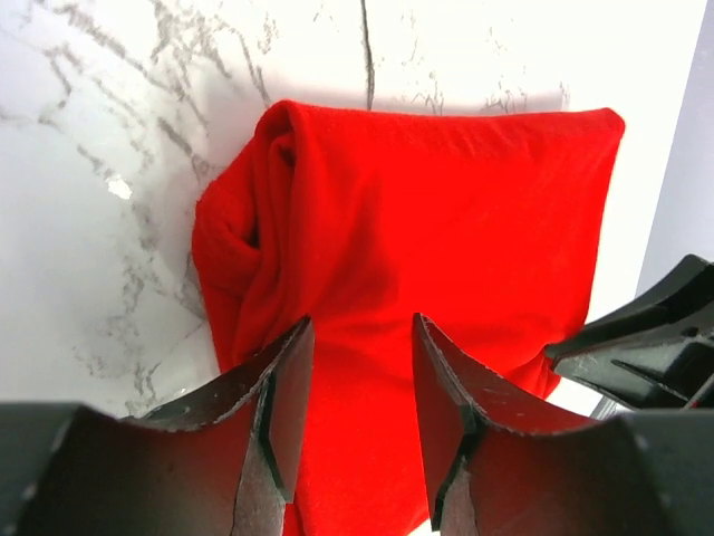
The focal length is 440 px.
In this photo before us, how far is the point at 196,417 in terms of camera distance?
0.218ft

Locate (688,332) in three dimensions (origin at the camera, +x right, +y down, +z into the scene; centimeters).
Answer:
(19.7, 3.7, 26.1)

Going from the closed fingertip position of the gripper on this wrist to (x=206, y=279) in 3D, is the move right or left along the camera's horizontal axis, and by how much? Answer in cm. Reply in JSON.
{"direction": "left", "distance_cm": 4.3}

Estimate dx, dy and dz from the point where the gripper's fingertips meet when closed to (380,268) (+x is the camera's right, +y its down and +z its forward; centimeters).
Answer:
(0.8, -1.9, 0.7)

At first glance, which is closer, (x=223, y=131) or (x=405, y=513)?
(x=223, y=131)

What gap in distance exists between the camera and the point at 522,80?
22.3 centimetres

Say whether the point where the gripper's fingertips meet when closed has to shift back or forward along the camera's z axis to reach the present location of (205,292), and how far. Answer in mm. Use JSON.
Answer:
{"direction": "back", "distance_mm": 24}

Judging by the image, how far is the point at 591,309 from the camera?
456mm

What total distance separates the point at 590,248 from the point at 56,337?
280 mm

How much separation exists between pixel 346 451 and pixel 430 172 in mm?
112

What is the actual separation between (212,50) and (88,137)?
37mm

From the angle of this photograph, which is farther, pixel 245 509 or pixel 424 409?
pixel 424 409

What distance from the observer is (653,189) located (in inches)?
20.09

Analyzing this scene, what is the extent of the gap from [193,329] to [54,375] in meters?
0.035

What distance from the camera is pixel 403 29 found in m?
0.154

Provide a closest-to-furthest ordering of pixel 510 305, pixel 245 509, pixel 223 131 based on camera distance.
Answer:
1. pixel 245 509
2. pixel 223 131
3. pixel 510 305

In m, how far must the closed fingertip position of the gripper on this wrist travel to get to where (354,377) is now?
0.028

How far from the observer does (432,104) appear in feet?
0.580

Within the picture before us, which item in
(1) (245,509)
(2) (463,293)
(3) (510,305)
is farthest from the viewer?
(3) (510,305)

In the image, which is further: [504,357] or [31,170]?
[504,357]

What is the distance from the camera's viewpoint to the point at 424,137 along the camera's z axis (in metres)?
0.156

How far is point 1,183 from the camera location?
3.43 inches

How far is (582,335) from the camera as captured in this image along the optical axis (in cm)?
29.7

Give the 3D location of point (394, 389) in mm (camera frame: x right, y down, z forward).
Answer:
(13, 50, 182)

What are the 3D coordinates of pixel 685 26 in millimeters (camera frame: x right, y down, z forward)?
(312, -236, 419)

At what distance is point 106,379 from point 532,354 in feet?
0.752
